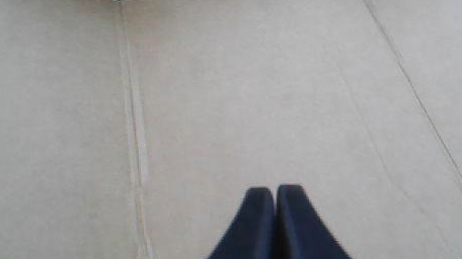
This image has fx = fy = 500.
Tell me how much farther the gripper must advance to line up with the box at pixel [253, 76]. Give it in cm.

22.3 cm

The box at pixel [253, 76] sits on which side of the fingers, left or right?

left

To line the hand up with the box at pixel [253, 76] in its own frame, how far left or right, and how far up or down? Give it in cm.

left 1.0 cm and down 4.0 cm

